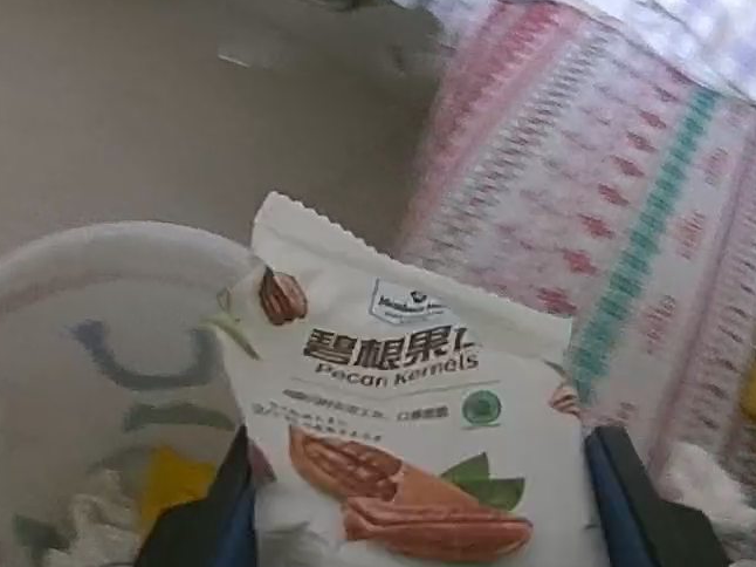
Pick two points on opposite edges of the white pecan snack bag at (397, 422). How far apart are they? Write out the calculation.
Actual span ≈ 5.4 cm
Edges: (256, 446), (572, 394)
Apparent span = √((572 − 256)² + (446 − 394)²) = 320 px
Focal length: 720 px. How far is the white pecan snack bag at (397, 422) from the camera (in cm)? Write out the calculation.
Depth = focal length × actual span ÷ apparent span = 720 × 5.4 ÷ 320 = 12.2 cm
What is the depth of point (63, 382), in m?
0.318
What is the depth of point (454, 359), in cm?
12.9
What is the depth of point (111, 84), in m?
0.736
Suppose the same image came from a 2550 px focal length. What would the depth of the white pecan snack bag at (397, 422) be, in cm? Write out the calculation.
Depth = focal length × actual span ÷ apparent span = 2550 × 5.4 ÷ 320 = 43.0 cm
